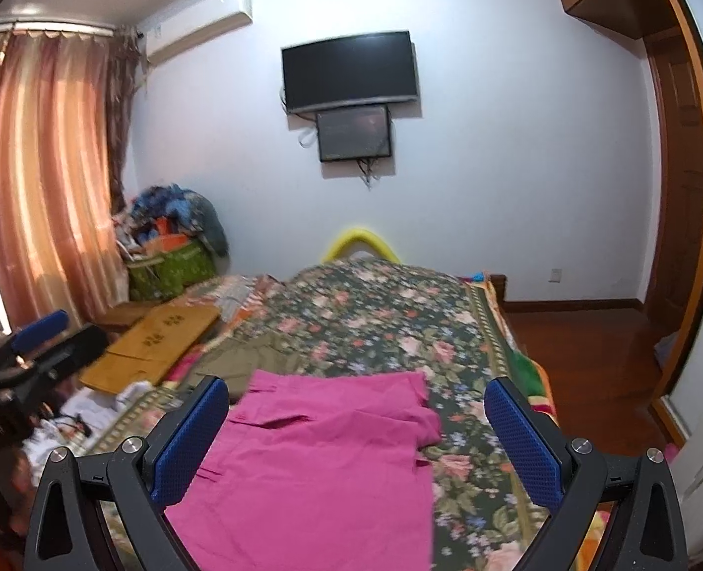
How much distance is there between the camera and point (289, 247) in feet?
6.16

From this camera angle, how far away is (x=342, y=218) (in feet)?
5.78

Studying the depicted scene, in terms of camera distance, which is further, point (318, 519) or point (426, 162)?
point (426, 162)

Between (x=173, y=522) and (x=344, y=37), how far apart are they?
195.4cm

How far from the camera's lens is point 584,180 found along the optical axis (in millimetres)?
1394

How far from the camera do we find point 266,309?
944mm

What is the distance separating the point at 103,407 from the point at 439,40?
87.60 inches

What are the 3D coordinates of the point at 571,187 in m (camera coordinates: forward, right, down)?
(1.432, 1.320, -0.603)

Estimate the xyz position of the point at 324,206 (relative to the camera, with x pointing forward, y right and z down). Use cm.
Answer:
(175.1, -15.7, -46.4)

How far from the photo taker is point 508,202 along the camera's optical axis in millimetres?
1554

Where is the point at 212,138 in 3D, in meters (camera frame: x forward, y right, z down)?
(1.681, -0.903, -0.959)

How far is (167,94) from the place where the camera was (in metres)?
1.59

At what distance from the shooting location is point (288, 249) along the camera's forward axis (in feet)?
6.18

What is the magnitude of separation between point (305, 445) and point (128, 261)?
1.87 meters

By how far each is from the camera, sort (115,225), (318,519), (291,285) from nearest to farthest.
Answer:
(318,519) < (291,285) < (115,225)

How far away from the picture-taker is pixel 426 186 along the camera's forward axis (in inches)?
63.43

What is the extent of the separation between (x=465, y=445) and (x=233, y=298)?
1067 mm

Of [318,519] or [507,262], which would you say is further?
[507,262]

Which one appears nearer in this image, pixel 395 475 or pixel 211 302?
pixel 395 475

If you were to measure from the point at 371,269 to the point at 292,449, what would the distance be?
73.6 cm

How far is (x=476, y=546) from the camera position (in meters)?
0.22

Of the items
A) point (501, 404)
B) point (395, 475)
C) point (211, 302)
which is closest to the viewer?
point (501, 404)

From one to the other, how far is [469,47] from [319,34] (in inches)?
33.75
